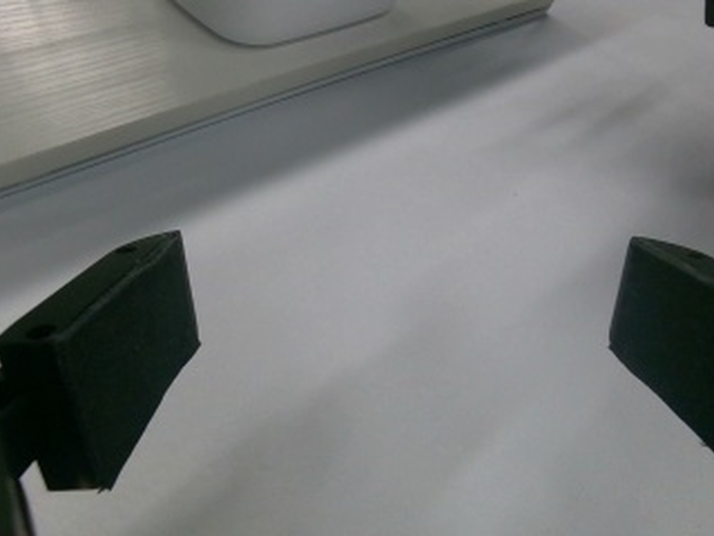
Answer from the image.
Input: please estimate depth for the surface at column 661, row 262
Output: Its depth is about 3.2 in.
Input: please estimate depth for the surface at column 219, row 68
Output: Its depth is about 8.7 in.
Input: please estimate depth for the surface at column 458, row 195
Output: Its depth is about 8.4 in.
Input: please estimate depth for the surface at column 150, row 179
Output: Its depth is about 7.7 in.
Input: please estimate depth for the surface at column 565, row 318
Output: Its depth is about 7.1 in.
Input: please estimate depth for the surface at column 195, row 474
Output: Its depth is about 5.2 in.
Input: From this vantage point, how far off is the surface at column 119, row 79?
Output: About 8.1 in.
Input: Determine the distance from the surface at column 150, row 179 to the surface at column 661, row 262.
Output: Roughly 7.1 in.
